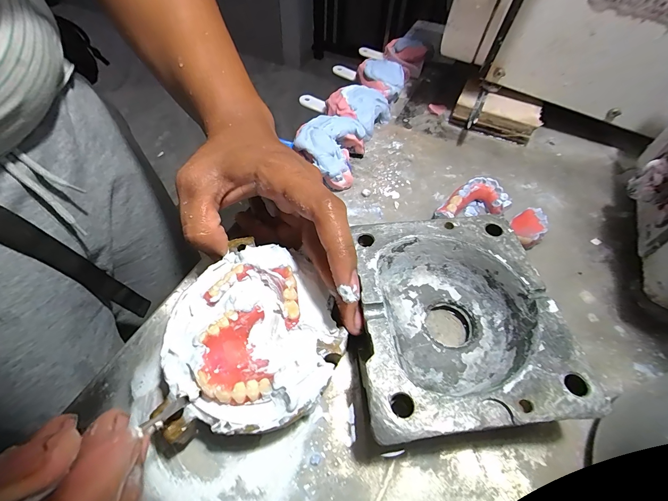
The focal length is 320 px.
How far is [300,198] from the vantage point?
0.176m

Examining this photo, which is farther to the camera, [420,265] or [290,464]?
[420,265]

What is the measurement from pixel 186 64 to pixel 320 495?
306mm

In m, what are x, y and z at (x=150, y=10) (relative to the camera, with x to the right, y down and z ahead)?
(-0.148, -0.193, 0.255)

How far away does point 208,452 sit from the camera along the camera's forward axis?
16.8cm

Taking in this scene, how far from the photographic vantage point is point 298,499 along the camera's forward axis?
0.159 m

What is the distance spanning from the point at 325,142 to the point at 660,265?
259mm

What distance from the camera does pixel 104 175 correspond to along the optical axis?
0.380 m

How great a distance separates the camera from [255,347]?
186 millimetres

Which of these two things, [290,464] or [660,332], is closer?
[290,464]

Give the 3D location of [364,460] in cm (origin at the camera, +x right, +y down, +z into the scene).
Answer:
(1.6, 11.3, 17.1)

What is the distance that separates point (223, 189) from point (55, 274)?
0.876 feet

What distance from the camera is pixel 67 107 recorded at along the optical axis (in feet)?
1.135

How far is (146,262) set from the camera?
480 millimetres

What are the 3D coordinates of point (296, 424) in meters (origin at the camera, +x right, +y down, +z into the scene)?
(-0.021, 0.097, 0.177)

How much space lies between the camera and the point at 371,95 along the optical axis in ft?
1.103

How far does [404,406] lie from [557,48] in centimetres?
37.9

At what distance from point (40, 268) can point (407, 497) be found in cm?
39.1

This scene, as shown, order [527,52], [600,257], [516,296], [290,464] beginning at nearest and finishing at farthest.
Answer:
[290,464]
[516,296]
[600,257]
[527,52]

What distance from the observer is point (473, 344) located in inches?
7.90

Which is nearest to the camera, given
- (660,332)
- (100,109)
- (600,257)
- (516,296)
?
(516,296)

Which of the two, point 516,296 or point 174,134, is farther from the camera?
point 174,134

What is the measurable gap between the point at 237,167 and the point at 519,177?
27.0 centimetres
